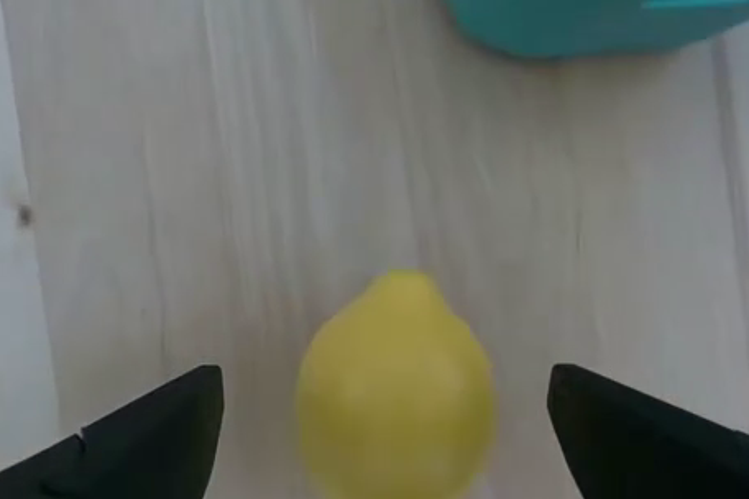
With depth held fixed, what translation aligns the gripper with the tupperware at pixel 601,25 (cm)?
right by 4.7, then up by 7.3
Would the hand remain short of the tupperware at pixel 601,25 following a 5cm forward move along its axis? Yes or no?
No.
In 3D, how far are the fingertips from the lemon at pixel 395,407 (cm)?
1.0
